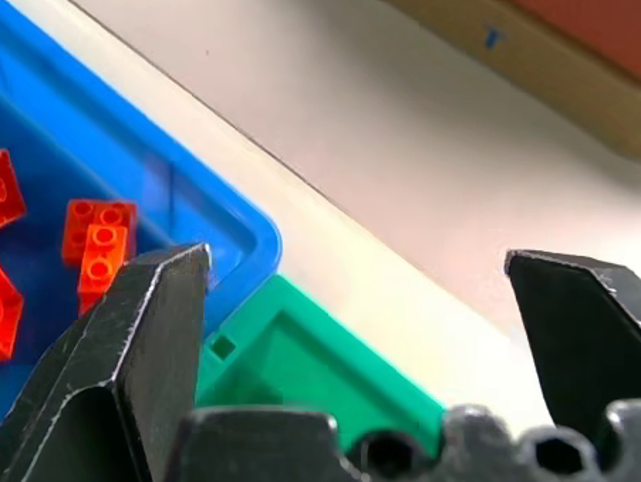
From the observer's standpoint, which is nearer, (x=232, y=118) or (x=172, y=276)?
(x=172, y=276)

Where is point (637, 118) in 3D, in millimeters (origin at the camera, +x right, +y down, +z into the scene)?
(196, -76, 344)

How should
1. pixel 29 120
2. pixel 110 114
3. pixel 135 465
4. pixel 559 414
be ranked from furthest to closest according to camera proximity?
pixel 29 120 > pixel 110 114 > pixel 559 414 > pixel 135 465

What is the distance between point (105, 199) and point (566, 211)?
0.847ft

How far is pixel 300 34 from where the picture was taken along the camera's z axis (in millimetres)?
367

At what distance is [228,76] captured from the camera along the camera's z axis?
336 mm

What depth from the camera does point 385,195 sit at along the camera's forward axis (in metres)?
0.315

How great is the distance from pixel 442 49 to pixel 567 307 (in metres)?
0.336

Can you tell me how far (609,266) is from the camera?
76 millimetres

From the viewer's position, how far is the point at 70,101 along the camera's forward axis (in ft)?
0.819

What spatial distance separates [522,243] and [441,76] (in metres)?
0.128

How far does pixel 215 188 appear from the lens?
223 millimetres

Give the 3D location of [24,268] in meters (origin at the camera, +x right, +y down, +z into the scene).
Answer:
(-0.127, 0.012, 0.240)

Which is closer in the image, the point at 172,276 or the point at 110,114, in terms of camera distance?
the point at 172,276

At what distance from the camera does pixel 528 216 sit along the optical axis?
328mm

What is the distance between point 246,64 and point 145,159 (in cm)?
13.4

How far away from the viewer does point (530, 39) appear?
34.1 cm

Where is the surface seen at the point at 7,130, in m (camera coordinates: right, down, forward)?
(-0.153, -0.054, 0.274)

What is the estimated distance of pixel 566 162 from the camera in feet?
1.169

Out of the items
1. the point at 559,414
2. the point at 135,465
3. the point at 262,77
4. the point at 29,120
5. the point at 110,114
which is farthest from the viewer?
the point at 262,77

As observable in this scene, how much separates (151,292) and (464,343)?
0.229 metres

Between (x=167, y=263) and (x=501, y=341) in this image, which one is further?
(x=501, y=341)
